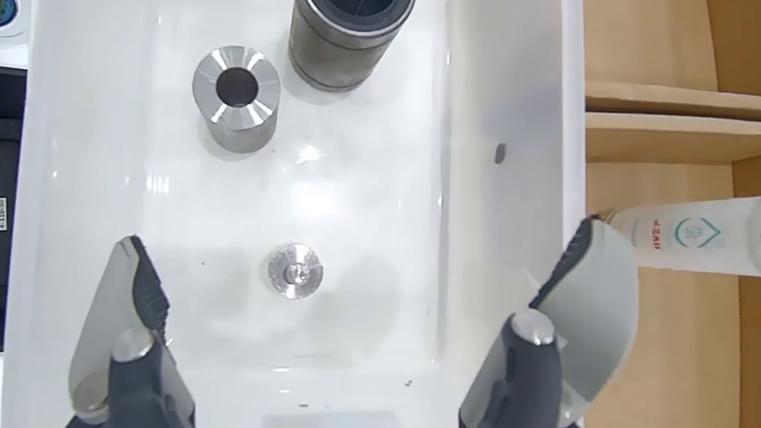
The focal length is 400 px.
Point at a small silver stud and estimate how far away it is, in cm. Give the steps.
Location: (296, 272)
Opposite edges: (281, 247), (308, 295)
Apparent span = sqrt((308 - 281)^2 + (295 - 247)^2) = 55 px
Real span ≈ 3.1 cm
Depth = focal length * real span / apparent span = 400 * 3.1 / 55 = 22.5 cm
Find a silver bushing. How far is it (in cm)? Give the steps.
Location: (235, 96)
Opposite edges: (194, 99), (279, 99)
Apparent span = 279 - 194 = 85 px
Real span ≈ 3.6 cm
Depth = focal length * real span / apparent span = 400 * 3.6 / 85 = 16.9 cm
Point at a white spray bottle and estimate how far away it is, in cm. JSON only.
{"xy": [734, 235], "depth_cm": 18.2}
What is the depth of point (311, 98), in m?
0.232
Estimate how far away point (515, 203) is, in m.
0.184
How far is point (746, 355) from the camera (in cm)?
27.9
